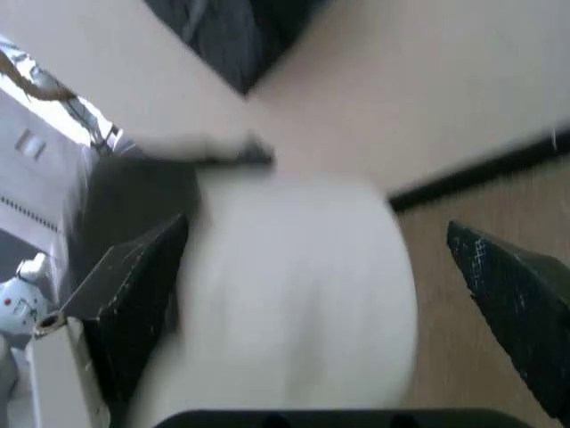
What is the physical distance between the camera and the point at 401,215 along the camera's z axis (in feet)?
2.221

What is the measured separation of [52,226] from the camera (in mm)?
1138
